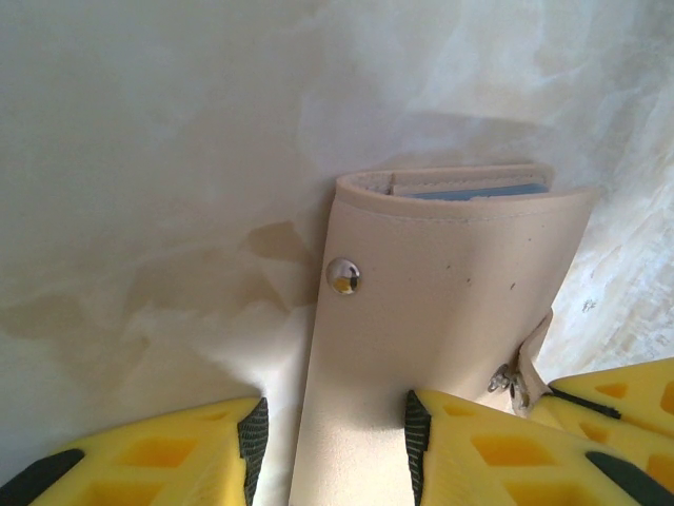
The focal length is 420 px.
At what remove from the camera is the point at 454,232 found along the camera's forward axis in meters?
0.07

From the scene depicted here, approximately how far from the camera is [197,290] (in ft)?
0.23

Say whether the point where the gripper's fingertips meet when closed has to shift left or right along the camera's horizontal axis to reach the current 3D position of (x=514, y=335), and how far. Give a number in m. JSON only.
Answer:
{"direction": "right", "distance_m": 0.045}

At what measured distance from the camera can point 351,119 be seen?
71 millimetres

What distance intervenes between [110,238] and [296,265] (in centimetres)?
3.3

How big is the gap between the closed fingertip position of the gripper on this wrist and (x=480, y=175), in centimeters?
6.3

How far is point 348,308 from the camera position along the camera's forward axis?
78mm

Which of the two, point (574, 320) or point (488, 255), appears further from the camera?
point (574, 320)

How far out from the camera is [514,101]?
94 millimetres

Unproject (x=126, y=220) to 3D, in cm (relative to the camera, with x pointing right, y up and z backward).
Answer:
(-2.8, 0.5, -5.8)

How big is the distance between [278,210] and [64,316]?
3.6 centimetres

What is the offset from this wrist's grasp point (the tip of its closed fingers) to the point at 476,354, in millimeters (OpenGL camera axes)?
(33, 12, -1)

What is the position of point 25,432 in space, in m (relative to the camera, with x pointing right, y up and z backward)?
(-0.047, -0.027, -0.063)

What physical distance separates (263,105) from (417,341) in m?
0.05

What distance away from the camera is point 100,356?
0.06m

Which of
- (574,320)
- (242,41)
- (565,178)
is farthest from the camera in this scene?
(574,320)

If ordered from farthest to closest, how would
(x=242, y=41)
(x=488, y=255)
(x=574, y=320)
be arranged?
(x=574, y=320)
(x=488, y=255)
(x=242, y=41)

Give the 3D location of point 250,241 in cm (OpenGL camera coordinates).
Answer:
(-1.4, 0.2, -7.1)

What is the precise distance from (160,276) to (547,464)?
2.55 inches

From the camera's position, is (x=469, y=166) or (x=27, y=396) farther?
(x=469, y=166)

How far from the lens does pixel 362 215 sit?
0.07 meters

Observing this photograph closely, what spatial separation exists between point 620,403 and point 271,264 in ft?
0.28

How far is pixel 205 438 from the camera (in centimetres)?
6.8

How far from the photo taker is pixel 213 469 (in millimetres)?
61

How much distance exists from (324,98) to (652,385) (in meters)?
0.10

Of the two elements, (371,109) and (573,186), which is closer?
(371,109)

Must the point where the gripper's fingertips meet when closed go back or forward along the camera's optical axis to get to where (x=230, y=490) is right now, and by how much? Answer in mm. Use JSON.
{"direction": "back", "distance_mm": 25}
